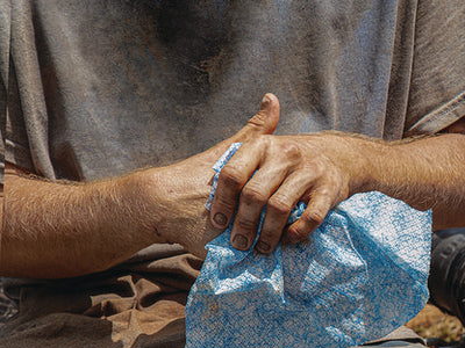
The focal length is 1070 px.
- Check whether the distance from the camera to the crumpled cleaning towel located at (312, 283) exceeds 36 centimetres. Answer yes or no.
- yes
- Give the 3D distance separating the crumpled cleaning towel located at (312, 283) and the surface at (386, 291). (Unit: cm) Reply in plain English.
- Measured point to point, the crumpled cleaning towel located at (312, 283) and the surface at (386, 291) are 7.1 centimetres apart.
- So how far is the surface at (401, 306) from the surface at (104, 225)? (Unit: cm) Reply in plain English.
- The distance of the surface at (401, 306) from the surface at (104, 225) is about 26.7 centimetres.
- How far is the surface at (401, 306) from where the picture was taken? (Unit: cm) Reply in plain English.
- The estimated depth of the surface at (401, 306) from the camera is 90.6 centimetres.
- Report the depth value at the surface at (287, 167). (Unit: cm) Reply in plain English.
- The distance between the lens and the surface at (287, 167) is 86.6 centimetres.
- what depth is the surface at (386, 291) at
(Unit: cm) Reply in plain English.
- The camera is separated from the surface at (386, 291) by 90.1 centimetres.
